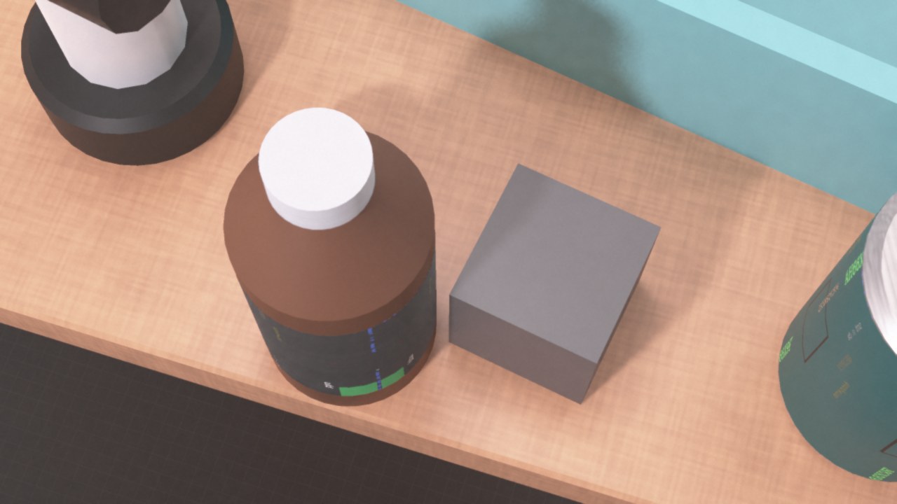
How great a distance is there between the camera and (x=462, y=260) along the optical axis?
1.597ft

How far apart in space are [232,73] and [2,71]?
0.320 feet

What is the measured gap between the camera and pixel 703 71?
46.5cm

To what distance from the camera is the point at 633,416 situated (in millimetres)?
466

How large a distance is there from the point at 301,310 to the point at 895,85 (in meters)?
0.208

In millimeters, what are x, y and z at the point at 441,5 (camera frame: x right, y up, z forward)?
(-3, 96, 513)

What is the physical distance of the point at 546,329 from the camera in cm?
42.2

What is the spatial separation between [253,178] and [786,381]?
0.661 feet

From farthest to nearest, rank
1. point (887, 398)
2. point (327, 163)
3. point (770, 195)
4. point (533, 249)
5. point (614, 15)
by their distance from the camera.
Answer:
point (770, 195), point (614, 15), point (533, 249), point (887, 398), point (327, 163)

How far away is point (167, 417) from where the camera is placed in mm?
1425

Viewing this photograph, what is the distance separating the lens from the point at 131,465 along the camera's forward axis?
1406mm

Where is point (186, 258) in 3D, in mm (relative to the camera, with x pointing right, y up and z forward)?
(-97, -2, 487)

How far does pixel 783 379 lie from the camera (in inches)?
18.08

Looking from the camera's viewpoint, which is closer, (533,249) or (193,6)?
(533,249)

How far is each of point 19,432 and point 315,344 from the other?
1.117 metres

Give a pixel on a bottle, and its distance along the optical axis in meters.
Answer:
(336, 257), 0.362 meters

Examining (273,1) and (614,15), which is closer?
(614,15)

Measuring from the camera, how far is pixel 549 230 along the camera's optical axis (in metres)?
0.435
